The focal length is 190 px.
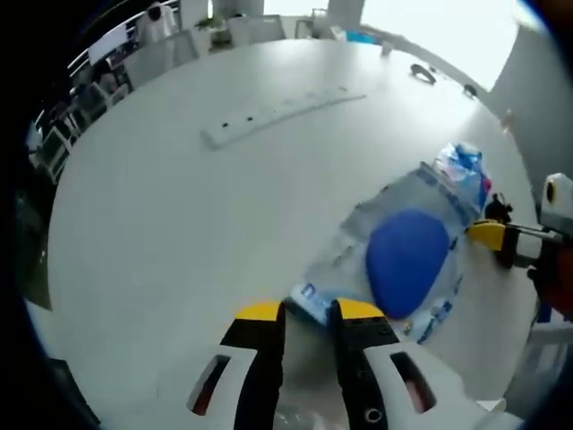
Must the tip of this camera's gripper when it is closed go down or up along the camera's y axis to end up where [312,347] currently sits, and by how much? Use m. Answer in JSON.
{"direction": "down", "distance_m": 0.041}

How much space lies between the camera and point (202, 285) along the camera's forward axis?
5.03 inches

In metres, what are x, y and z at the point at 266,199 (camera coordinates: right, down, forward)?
(-0.035, -0.019, 0.168)

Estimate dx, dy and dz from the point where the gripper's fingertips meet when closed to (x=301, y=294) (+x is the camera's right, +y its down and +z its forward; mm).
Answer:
(0, -2, -7)

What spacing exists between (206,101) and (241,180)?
0.685 feet

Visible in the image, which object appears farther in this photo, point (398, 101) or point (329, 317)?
point (398, 101)

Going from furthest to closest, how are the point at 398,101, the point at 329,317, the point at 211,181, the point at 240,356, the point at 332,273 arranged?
the point at 398,101
the point at 211,181
the point at 332,273
the point at 329,317
the point at 240,356

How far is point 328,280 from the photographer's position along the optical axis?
0.129 metres

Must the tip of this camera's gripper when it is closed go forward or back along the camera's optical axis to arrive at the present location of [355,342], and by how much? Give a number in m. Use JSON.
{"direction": "back", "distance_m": 0.059}

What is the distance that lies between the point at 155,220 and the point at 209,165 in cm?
8.3

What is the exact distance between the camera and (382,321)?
0.079 meters

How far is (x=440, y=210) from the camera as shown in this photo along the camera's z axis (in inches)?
6.60

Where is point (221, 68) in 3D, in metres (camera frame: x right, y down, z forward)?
(-0.214, -0.389, 0.337)

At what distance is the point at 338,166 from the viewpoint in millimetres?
195

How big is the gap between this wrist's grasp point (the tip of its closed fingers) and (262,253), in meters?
0.044

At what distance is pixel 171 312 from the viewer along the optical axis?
113 mm

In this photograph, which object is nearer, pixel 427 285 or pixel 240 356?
pixel 240 356

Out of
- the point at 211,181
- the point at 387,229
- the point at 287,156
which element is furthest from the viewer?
the point at 287,156

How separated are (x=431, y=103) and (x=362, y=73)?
0.672ft

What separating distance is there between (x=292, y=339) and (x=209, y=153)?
20.4 centimetres

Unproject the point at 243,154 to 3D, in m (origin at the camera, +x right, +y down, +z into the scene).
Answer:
(-0.066, -0.071, 0.191)

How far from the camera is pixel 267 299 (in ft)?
0.425

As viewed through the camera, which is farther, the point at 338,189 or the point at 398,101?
the point at 398,101

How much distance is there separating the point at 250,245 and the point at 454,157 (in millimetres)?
328

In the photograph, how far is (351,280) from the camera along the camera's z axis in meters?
0.130

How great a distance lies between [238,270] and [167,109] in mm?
335

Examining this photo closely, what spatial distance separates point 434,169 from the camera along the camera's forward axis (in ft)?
0.656
